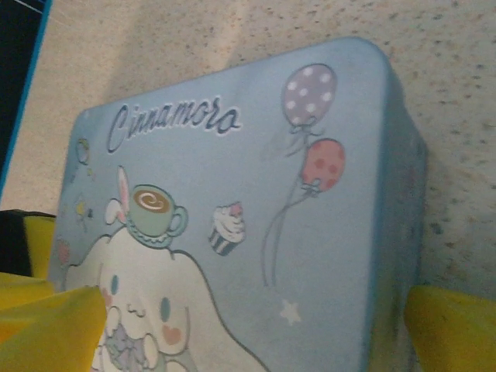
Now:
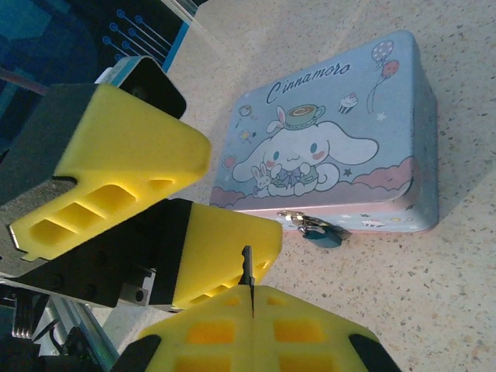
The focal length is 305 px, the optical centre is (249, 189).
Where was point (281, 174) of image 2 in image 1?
[119, 337]
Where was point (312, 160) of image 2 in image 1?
[162, 338]
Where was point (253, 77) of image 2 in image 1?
[147, 32]
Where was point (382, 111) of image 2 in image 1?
[294, 296]
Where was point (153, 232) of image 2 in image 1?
out of view
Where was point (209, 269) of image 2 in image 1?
out of view
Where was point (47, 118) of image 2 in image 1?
moved
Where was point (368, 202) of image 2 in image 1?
out of view
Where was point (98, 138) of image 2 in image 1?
out of view
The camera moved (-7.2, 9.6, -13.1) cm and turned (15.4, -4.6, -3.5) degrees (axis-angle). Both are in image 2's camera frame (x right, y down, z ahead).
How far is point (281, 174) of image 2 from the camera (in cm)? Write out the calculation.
Match in image 1: (119, 337)
Lens distortion: small
With the camera's turn undone = (119, 337) rotated by (-15.4, 4.6, 3.5) degrees = (113, 439)
Disparity in y = 439 - 174 = 265 px
Pixels from centre = 439 - 189 = 250 px
Depth = (focal length · move down - pixels from centre · move ahead) / disparity = (305 · 9.6 - 250 · (-13.1)) / 265 = (2928 - (-3275)) / 265 = 6203 / 265 = 23.4 cm
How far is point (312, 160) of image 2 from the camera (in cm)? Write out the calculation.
Match in image 1: (162, 338)
Lens distortion: small
With the camera's turn undone = (162, 338) rotated by (-15.4, 4.6, 3.5) degrees = (161, 446)
Disparity in y = 446 - 160 = 286 px
Pixels from centre = 446 - 189 = 257 px
Depth = (focal length · move down - pixels from centre · move ahead) / disparity = (305 · 9.6 - 257 · (-13.1)) / 286 = (2928 - (-3366.7)) / 286 = 6294.7 / 286 = 22.0 cm
